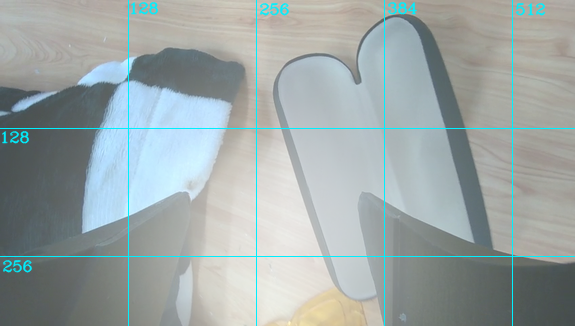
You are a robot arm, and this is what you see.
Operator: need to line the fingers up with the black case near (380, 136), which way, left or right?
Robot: Right
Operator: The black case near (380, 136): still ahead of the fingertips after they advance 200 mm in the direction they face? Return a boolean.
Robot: False
